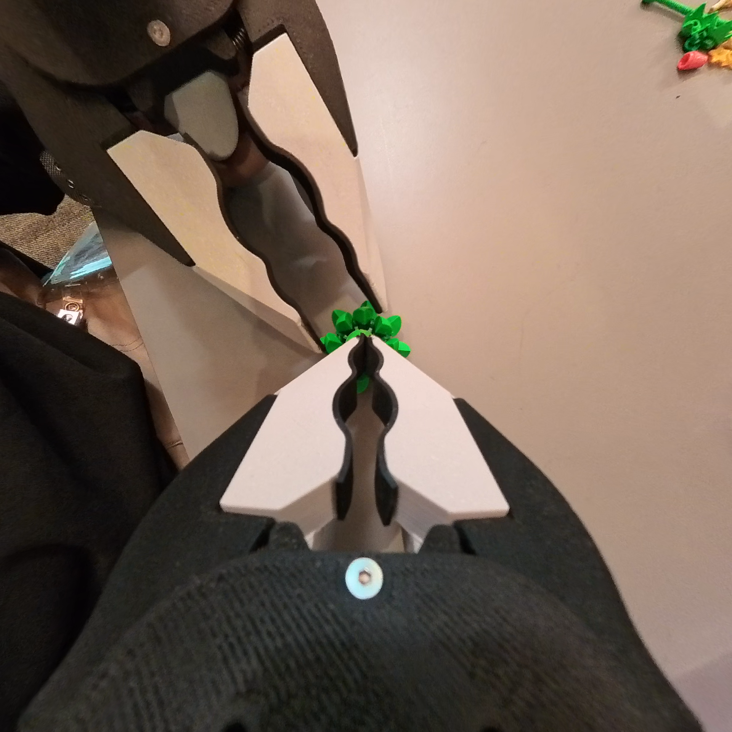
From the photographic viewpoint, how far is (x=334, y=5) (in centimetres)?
20.2

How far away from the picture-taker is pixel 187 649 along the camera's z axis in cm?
4.3

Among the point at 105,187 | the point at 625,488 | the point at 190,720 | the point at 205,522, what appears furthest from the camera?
the point at 625,488

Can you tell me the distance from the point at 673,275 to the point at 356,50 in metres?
0.238

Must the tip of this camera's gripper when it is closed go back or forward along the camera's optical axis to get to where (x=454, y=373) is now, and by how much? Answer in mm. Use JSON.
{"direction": "forward", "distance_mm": 30}

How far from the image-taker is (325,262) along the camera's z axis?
19.3 cm

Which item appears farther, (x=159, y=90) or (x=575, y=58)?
(x=575, y=58)

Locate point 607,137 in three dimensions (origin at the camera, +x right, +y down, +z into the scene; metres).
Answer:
(0.143, -0.135, 0.182)

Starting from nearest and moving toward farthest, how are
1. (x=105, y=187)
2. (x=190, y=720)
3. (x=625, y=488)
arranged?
(x=190, y=720)
(x=105, y=187)
(x=625, y=488)

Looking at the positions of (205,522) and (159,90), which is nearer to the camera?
(205,522)

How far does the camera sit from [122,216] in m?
0.105

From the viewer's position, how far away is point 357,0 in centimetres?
20.0

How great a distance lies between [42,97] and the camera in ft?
0.298

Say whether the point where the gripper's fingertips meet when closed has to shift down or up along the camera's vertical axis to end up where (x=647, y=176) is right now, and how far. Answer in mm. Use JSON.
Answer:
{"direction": "up", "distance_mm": 96}

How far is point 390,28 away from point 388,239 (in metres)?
0.139

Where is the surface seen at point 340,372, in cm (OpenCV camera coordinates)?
(-0.9, 0.2, 10.5)

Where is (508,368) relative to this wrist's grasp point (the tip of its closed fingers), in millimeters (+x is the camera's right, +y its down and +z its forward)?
(84, 16, 27)

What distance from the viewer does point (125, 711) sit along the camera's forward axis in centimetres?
3.8

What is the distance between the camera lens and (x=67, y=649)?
15.0 cm

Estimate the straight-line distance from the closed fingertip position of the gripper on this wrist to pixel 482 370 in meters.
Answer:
0.076

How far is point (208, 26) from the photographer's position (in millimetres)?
92

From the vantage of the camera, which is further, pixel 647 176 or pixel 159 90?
pixel 647 176

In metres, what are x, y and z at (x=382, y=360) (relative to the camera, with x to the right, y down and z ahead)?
(0.006, -0.002, 0.114)

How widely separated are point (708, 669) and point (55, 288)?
0.494 meters

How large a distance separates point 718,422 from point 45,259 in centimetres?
148.9

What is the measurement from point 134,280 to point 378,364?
18.9cm

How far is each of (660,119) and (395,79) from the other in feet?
0.523
